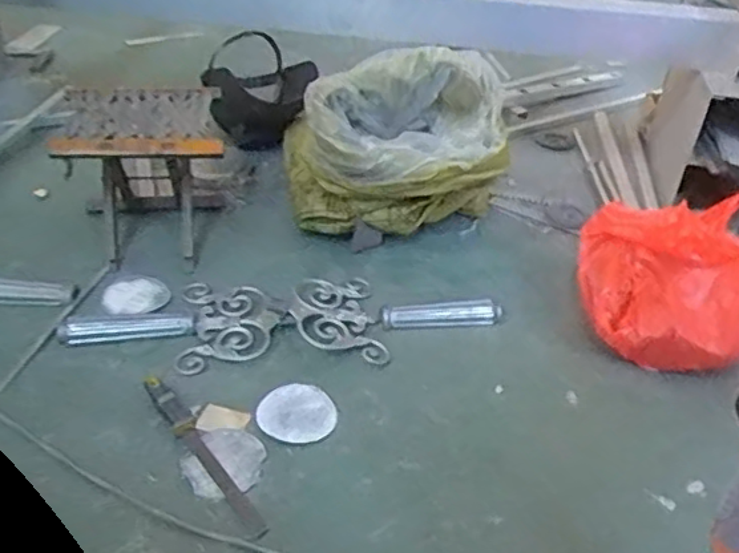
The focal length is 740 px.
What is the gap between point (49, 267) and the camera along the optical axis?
1.395 meters

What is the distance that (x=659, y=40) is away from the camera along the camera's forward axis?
1.661m

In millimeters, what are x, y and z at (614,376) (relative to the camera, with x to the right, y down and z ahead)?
(410, 168, 1246)

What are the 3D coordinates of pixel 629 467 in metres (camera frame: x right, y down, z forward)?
(0.379, 0.278, 1.087)

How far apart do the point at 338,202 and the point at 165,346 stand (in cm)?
45.5

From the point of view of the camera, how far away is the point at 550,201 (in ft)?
5.682

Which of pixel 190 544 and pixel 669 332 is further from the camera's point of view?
pixel 669 332

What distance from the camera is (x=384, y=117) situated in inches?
58.50

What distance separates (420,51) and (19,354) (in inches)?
36.60

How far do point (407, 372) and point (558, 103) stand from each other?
1.306 metres

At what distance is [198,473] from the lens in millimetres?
1029

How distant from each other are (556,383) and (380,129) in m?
0.605

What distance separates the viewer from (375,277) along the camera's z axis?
1.438 metres

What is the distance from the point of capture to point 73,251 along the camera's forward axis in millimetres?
1435

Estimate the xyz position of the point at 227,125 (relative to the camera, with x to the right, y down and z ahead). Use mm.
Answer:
(-321, -342, 1690)

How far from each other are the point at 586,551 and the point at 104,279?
36.71 inches

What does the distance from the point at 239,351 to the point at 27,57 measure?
154.2 centimetres

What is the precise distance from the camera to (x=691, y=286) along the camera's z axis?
1.227 m

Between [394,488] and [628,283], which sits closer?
[394,488]

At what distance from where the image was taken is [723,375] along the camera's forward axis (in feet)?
4.041

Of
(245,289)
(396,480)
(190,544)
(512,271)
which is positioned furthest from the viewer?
(512,271)

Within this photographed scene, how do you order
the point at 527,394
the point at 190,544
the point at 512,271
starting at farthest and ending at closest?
1. the point at 512,271
2. the point at 527,394
3. the point at 190,544

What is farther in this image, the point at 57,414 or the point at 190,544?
the point at 57,414
